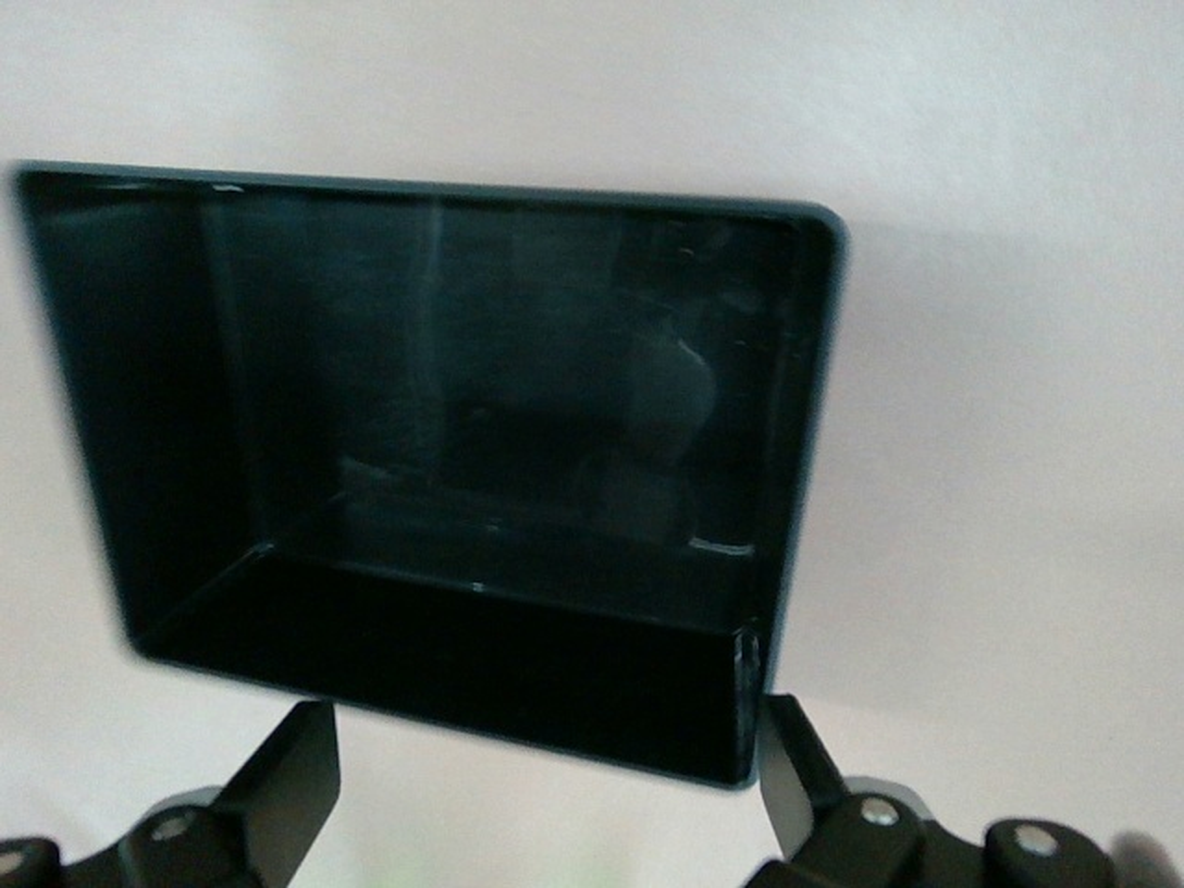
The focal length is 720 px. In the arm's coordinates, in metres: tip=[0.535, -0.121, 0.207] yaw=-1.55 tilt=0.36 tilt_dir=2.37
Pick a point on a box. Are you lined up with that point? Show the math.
Box: pixel (465, 465)
Going straight down, the gripper lands at: (680, 418)
Gap right in the picture ≈ -0.119 m
Gap up in the picture ≈ -0.037 m
Picture right, in the arm's axes = (cos(yaw), sin(yaw)) = (cos(-1.55), sin(-1.55)) = (0.021, -1.000)
Picture up, in the arm's axes = (-sin(yaw), cos(yaw)) = (1.000, 0.021)
Move = gap right × picture right + gap up × picture up = -0.119 × (0.021, -1.000) + (-0.037) × (1.000, 0.021) = (-0.039, 0.118) m
New position = tip + move = (0.535, -0.121) + (-0.039, 0.118) = (0.496, -0.003) m
Distance to move = √((-0.039)² + 0.118²) = 0.124 m
Lined up (within 0.02 m)? 0.124 ≥ 0.02, so no
